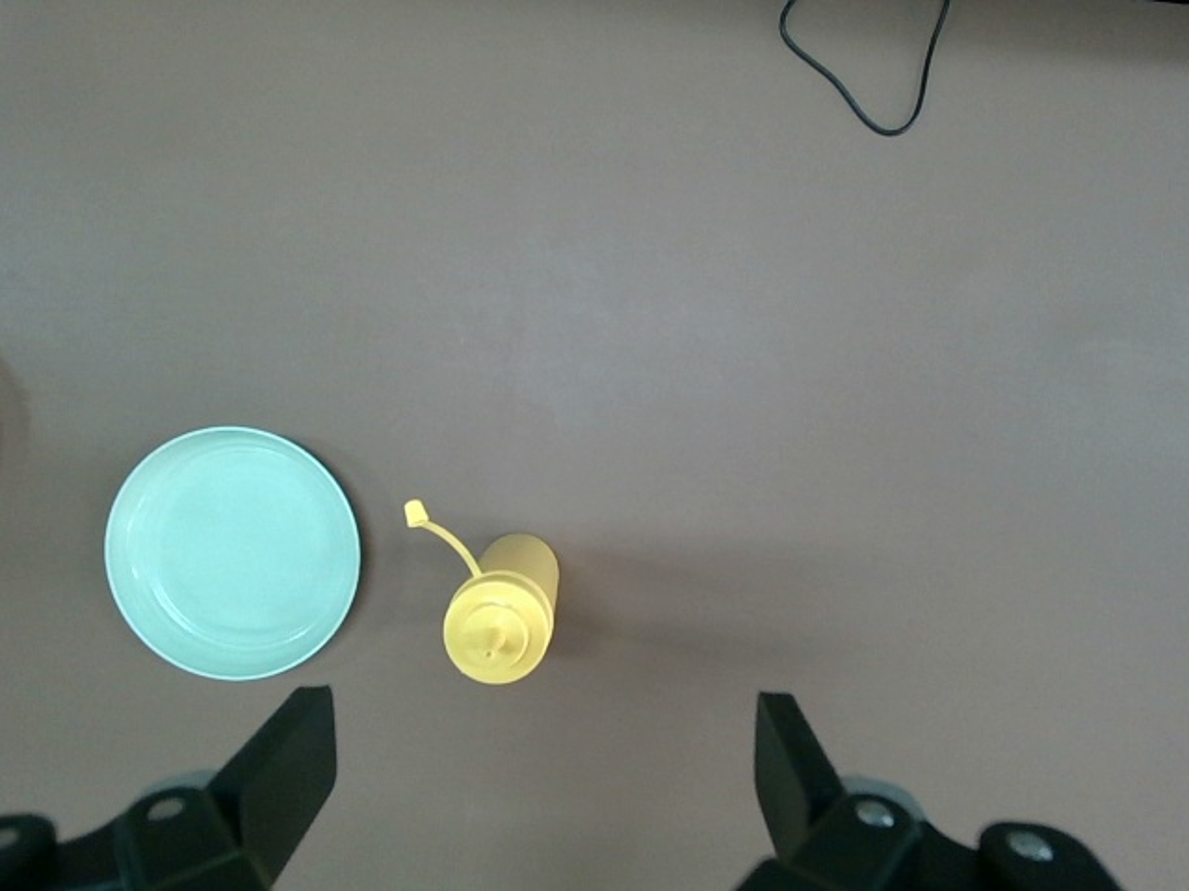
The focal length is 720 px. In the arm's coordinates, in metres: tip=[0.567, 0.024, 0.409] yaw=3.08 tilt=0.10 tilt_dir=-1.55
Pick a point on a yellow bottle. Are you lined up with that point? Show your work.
Yellow bottle: at (496, 630)
Spot straight below the gripper: (585, 514)
Error right in the picture ≈ -0.047 m
Error up in the picture ≈ -0.046 m
Picture right, in the arm's axes = (cos(yaw), sin(yaw)) = (cos(3.08), sin(3.08)) = (-0.998, 0.062)
Picture up, in the arm's axes = (-sin(yaw), cos(yaw)) = (-0.062, -0.998)
Move = error right · picture right + error up · picture up = -0.047 · (-0.998, 0.062) + (-0.046) · (-0.062, -0.998) = (0.050, 0.043) m
New position = tip + move = (0.567, 0.024) + (0.050, 0.043) = (0.617, 0.067) m
Length of the move = √(0.050² + 0.043²) = 0.066 m
Lined up (within 0.02 m)? 0.066 ≥ 0.02, so no
